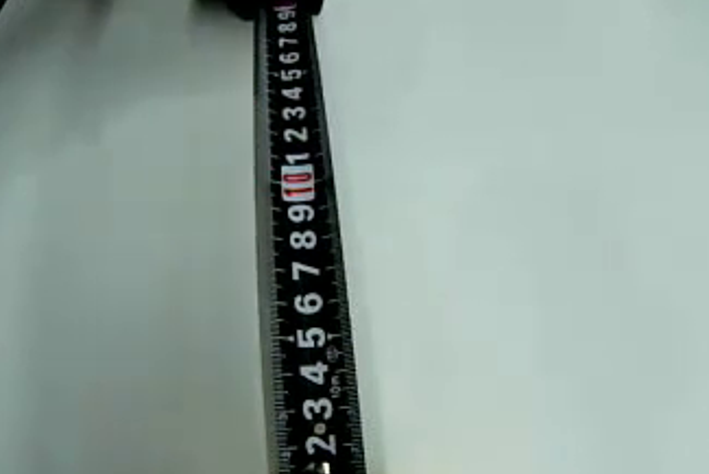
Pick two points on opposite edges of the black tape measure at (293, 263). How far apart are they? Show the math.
Actual size ≈ 2.3 cm
Edges: (262, 267), (342, 259)
Size in the image = √((342 − 262)² + (267 − 259)²) = 80 px
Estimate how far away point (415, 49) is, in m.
0.178
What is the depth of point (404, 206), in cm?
15.4
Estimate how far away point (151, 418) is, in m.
0.135
